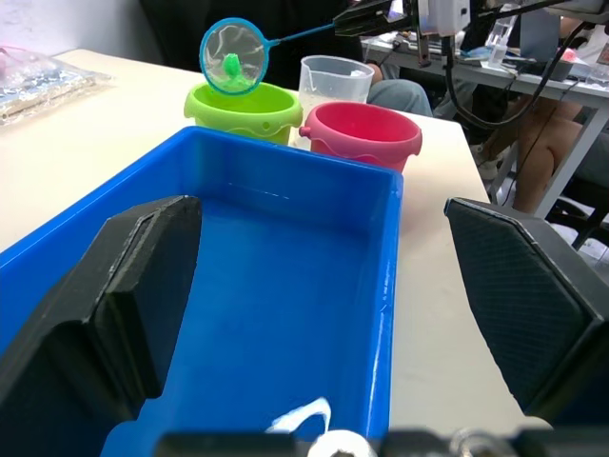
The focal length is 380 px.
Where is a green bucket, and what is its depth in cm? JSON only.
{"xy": [276, 113], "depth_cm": 34.4}
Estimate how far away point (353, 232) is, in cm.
33.7
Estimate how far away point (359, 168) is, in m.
0.31
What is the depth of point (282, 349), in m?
0.23
